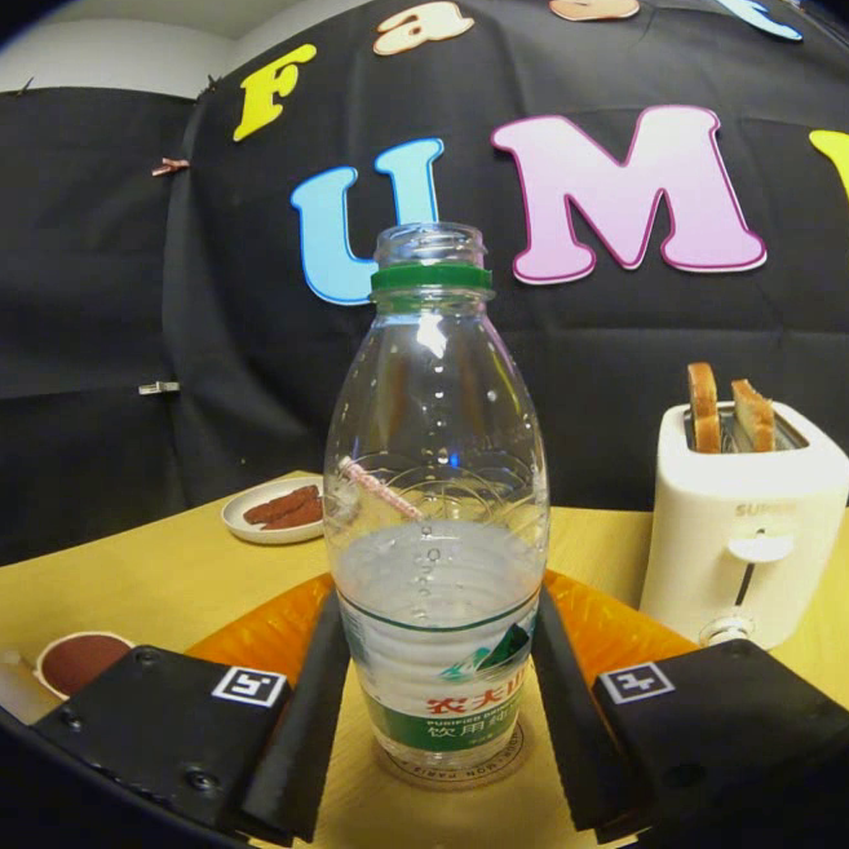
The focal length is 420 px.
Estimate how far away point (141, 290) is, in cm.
87.6
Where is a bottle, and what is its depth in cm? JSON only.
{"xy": [434, 465], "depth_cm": 9.3}
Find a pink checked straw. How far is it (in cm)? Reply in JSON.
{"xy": [354, 472], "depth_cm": 9.7}
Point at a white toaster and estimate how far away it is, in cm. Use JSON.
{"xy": [750, 504], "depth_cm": 15.7}
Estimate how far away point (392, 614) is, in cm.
9.3
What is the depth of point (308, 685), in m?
0.072
